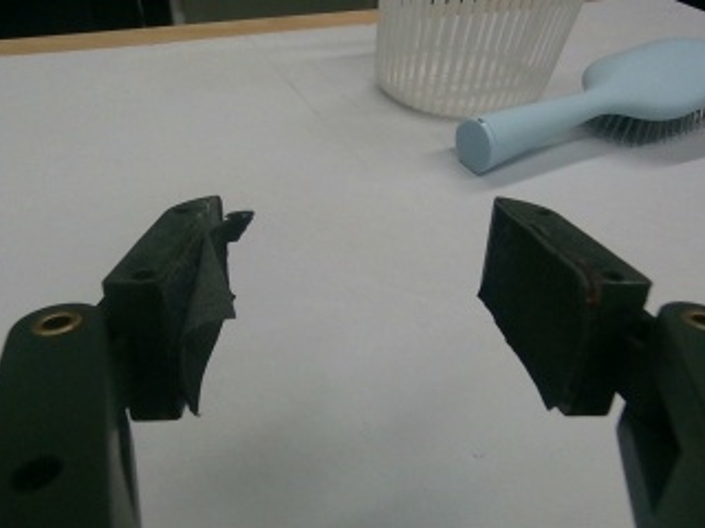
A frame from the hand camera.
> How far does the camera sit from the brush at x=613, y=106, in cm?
approximately 29.4 cm
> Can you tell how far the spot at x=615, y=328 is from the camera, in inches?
approximately 3.2 in
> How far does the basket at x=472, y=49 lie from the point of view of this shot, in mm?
approximately 283 mm
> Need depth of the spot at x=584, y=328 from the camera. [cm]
approximately 8.0 cm
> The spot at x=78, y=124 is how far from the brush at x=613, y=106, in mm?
approximately 323 mm
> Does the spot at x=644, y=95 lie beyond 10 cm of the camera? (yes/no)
yes
